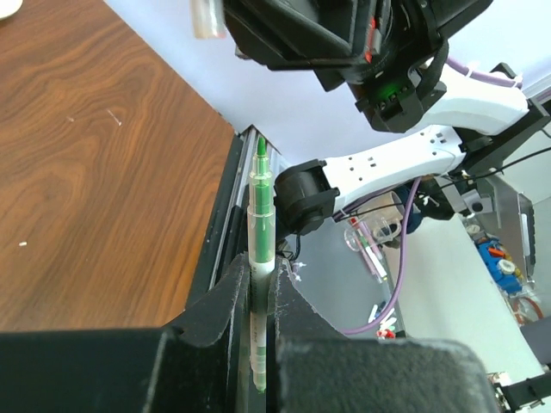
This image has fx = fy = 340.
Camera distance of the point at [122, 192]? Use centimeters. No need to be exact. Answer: around 38 centimeters
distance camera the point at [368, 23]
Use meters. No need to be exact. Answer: around 0.15 meters
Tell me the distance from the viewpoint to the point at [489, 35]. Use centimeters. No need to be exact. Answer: around 60 centimeters
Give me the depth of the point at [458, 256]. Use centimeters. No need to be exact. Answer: around 253 centimeters
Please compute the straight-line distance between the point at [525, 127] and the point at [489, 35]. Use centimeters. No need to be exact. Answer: around 30 centimeters
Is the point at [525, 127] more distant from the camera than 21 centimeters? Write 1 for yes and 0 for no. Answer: 1
